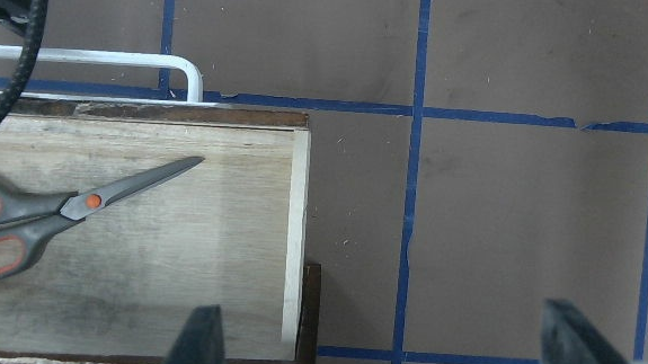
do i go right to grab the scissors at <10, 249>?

no

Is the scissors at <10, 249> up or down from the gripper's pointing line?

down

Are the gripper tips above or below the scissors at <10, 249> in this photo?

below

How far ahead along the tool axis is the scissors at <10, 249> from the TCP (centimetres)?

19.7 centimetres

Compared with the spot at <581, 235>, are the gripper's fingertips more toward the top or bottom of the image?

bottom

